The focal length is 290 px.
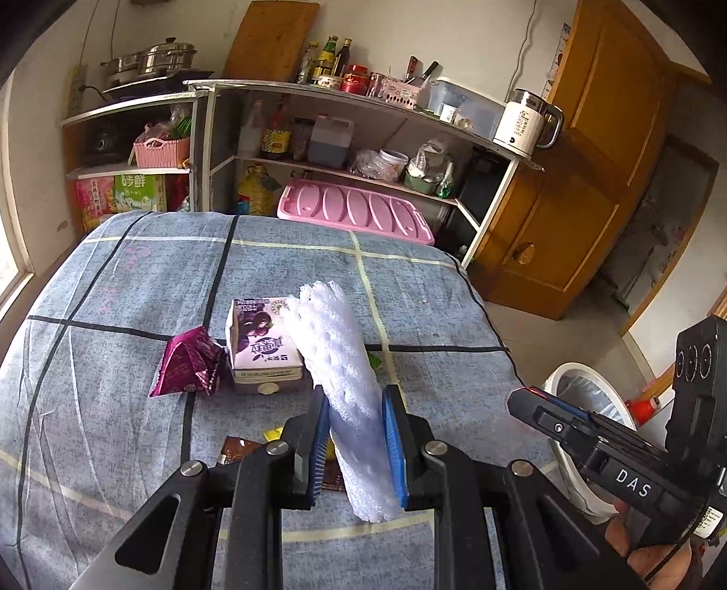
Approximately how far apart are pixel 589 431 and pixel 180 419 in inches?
9.98

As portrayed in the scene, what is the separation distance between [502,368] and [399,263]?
18.9cm

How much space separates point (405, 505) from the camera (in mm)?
60

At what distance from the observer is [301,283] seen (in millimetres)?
305

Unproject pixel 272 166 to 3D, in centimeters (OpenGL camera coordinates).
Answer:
(-38.9, 56.9, -111.3)

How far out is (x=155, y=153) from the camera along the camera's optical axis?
0.668 m

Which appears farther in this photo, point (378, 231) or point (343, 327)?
point (378, 231)

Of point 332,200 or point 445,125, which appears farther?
point 332,200

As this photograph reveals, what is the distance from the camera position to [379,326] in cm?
28.5

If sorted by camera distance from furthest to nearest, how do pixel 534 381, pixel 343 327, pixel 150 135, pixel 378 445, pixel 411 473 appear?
pixel 534 381, pixel 150 135, pixel 343 327, pixel 378 445, pixel 411 473

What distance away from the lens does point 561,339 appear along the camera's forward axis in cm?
136.0

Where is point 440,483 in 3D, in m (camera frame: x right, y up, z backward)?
(0.021, -0.050, -0.063)

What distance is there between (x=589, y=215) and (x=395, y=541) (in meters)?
1.510

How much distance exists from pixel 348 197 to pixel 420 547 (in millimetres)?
1075

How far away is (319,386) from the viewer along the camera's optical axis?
11.6 centimetres

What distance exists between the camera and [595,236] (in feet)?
3.589

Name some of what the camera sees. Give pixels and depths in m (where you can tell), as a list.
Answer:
- magenta snack packet (190,366): 0.165 m
- blue checked bedcover (130,319): 0.201 m
- brown wrapper (236,452)
- purple milk carton (262,347): 0.191 m
- white foam sheet (336,366): 0.120 m
- white bin (580,380): 0.344 m

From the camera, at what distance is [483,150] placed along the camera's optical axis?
1.134 m
